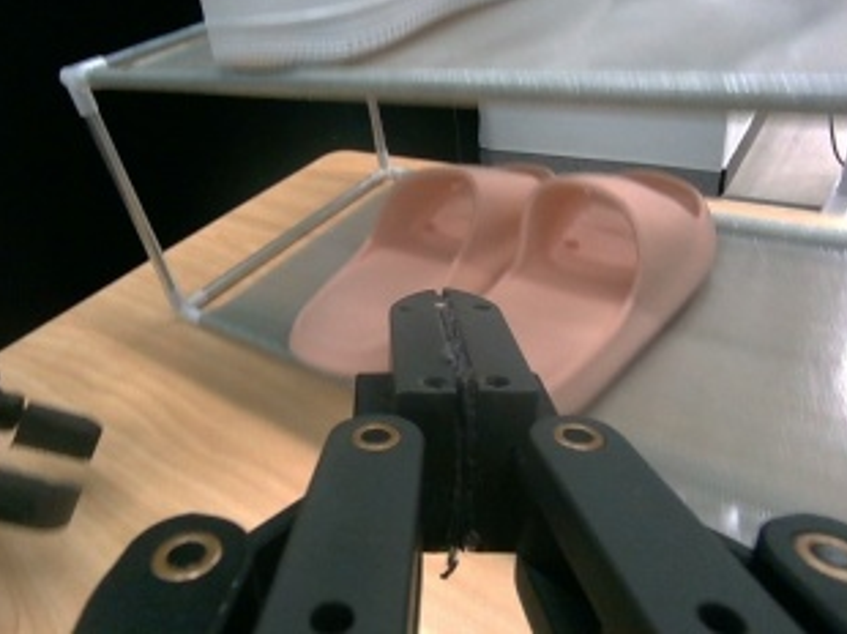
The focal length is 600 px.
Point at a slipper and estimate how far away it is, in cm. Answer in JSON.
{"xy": [610, 269], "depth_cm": 37.9}
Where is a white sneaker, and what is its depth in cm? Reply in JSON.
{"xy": [280, 20], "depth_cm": 23.2}
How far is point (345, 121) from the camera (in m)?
1.548
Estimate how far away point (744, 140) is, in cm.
173.8
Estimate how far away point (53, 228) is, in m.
1.112
